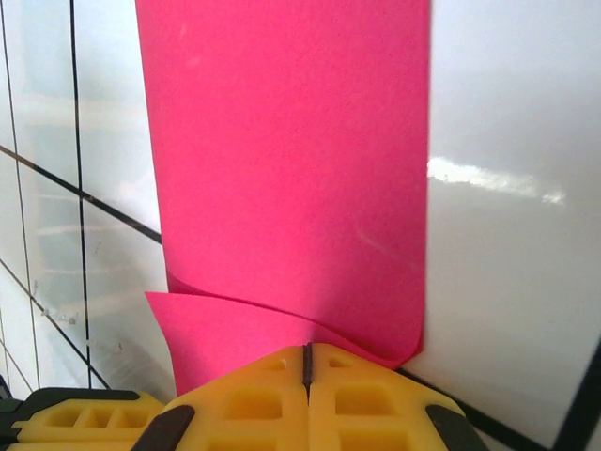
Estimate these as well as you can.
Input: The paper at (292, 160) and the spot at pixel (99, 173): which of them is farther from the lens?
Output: the spot at pixel (99, 173)
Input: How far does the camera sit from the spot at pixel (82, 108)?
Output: 16.4 centimeters
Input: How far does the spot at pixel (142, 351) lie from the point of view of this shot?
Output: 16.2 centimeters
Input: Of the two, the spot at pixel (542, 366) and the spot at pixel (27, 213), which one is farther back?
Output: the spot at pixel (27, 213)
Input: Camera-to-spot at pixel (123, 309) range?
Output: 16.7 centimeters
